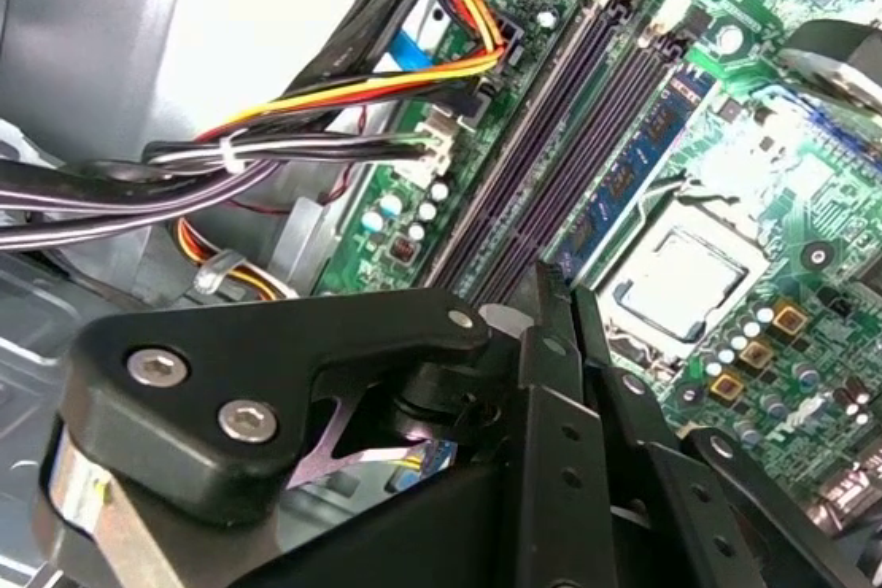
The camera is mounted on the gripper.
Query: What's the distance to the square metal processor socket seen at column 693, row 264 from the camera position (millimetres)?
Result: 233 millimetres
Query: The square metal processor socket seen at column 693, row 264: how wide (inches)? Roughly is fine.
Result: 2 inches
